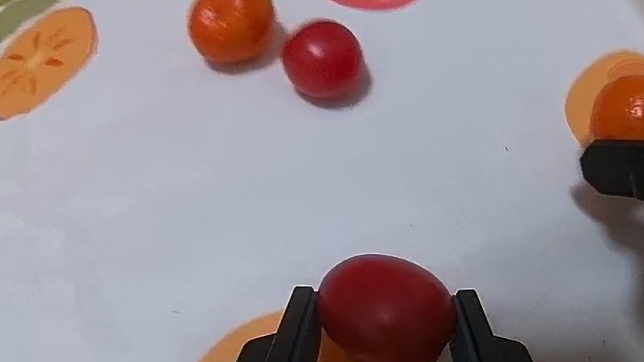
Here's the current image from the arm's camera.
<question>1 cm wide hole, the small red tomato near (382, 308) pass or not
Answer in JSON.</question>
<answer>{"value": false}</answer>
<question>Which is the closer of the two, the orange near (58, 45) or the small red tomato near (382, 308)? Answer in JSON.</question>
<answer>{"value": "small red tomato"}</answer>
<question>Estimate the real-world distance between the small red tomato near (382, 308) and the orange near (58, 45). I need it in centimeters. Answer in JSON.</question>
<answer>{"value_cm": 23.8}</answer>
